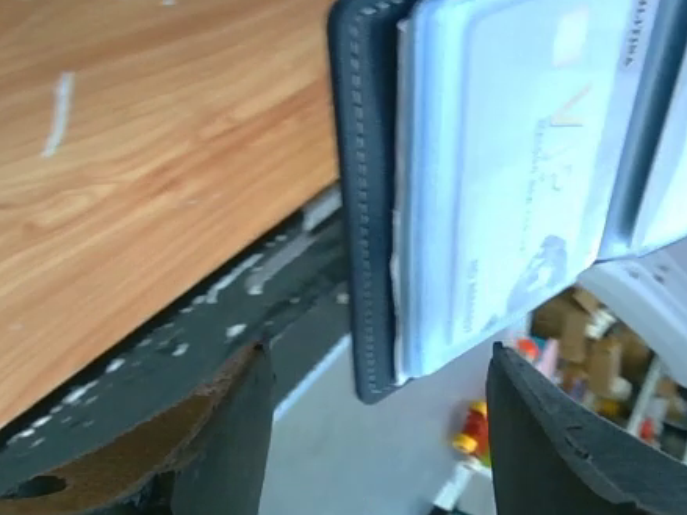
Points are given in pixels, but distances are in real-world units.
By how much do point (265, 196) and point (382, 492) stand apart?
0.40m

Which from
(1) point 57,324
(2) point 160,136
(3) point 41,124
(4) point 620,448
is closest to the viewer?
(4) point 620,448

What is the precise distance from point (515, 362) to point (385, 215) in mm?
38

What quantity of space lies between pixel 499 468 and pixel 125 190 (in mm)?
234

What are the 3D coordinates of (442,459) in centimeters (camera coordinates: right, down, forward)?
(12.2, 24.8, 81.8)

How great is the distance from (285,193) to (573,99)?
0.28 metres

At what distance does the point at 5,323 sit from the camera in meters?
0.28

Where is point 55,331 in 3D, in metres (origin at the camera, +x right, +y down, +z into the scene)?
(-0.123, 0.032, 0.297)

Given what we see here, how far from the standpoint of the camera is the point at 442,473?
83.4 centimetres

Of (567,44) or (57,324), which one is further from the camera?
(57,324)

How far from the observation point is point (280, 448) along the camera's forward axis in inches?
18.98

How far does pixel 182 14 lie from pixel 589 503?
11.39 inches

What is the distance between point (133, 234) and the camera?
12.56 inches

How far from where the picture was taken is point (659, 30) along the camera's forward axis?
14.9 cm

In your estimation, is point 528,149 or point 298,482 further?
point 298,482

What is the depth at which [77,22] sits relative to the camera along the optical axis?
267 millimetres

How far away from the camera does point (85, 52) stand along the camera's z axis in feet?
0.90

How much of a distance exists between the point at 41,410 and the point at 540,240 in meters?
0.24

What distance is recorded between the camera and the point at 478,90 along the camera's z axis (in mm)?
123

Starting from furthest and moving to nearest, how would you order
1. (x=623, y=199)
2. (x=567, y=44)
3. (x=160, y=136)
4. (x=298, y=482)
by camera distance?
(x=298, y=482) > (x=160, y=136) > (x=623, y=199) > (x=567, y=44)

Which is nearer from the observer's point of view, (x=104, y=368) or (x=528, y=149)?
(x=528, y=149)

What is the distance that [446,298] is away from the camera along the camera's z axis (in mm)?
150

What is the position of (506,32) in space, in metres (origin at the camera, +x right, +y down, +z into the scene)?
(0.029, -0.040, 0.120)
